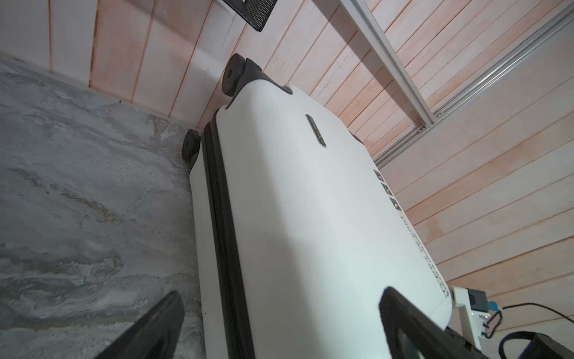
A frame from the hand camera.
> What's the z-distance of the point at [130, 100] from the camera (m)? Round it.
0.42
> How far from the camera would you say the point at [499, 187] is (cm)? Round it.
61
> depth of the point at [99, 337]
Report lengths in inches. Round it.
8
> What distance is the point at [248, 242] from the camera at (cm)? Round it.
20
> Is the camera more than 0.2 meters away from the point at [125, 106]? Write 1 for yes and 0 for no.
1
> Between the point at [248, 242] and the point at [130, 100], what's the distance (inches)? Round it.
16
